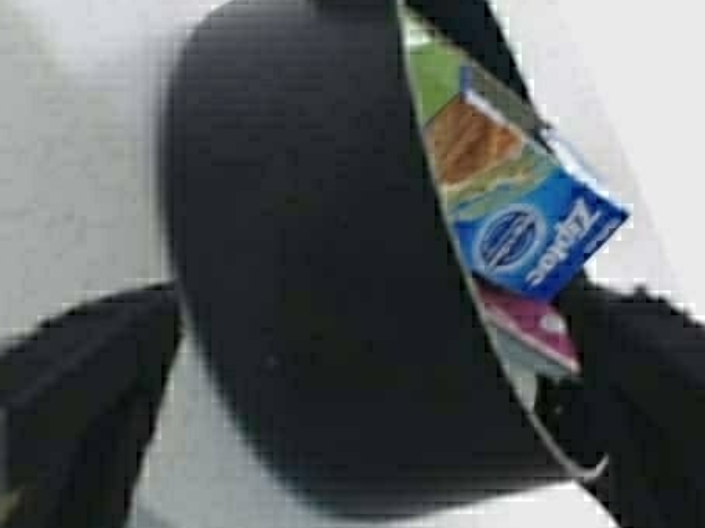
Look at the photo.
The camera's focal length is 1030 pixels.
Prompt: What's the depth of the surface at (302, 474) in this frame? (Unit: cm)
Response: ~35.1 centimeters

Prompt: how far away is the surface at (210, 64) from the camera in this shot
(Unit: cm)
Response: ~34.5 centimeters

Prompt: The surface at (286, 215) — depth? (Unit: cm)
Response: ~32.0 centimeters

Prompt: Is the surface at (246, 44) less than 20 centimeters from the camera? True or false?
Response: false

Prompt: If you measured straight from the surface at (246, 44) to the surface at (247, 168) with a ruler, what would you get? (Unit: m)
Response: ~0.049 meters

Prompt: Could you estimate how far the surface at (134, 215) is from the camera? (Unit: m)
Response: ~0.301 meters

